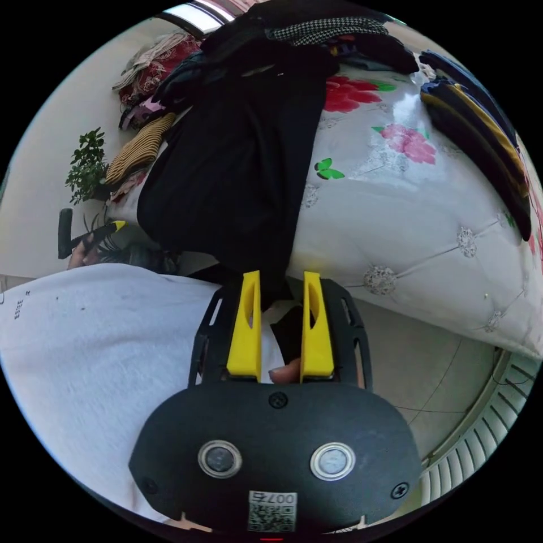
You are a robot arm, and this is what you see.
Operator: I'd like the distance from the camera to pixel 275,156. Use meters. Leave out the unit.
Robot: 0.172
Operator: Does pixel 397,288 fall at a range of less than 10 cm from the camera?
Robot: nope
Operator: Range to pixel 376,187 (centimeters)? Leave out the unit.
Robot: 12.9
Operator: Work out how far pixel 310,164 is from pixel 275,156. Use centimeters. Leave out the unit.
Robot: 4.7
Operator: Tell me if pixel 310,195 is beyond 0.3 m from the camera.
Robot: nope
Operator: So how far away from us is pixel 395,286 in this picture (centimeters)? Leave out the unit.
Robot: 13.2
